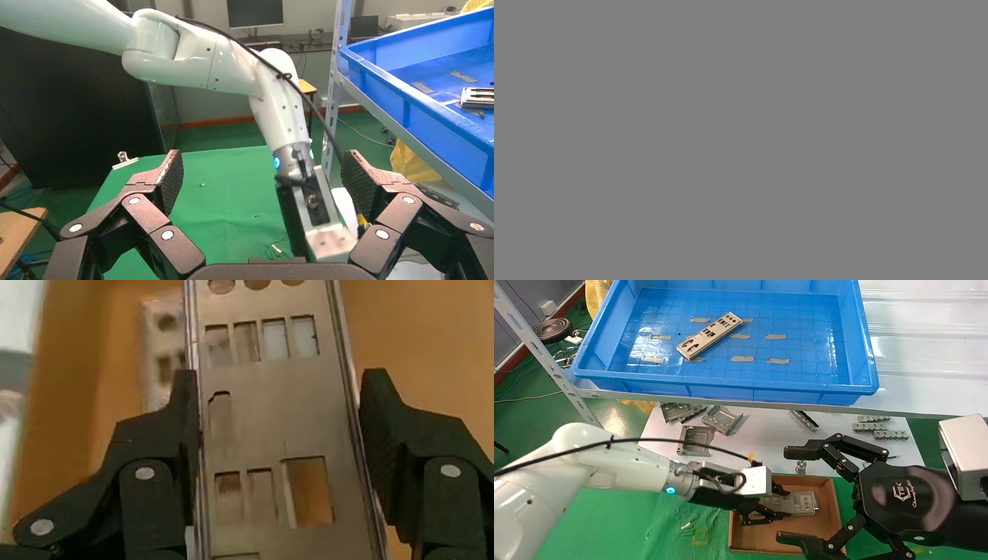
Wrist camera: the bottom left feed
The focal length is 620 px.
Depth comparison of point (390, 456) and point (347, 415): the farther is point (347, 415).
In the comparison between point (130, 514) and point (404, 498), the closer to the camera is point (130, 514).
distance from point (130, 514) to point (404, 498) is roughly 2 in
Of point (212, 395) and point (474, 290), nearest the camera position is point (212, 395).
